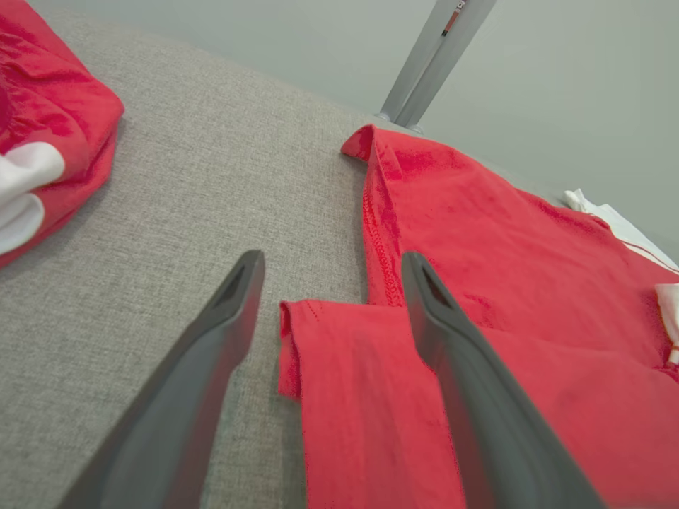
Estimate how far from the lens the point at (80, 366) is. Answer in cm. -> Relative to the camera, the point at (80, 366) sits at a depth of 11.5 cm.
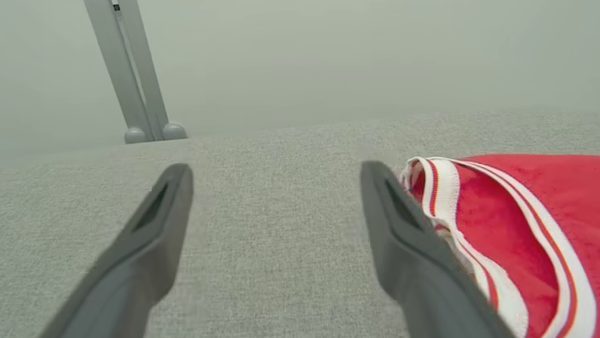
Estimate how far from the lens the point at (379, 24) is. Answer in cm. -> Relative to the camera, the point at (379, 24) sits at a depth of 66.0 cm.
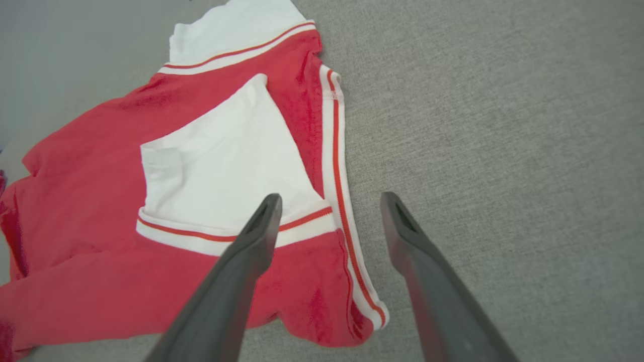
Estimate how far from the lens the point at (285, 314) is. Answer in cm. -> Relative to the camera, the point at (285, 314) sits at a depth of 14.3 cm.
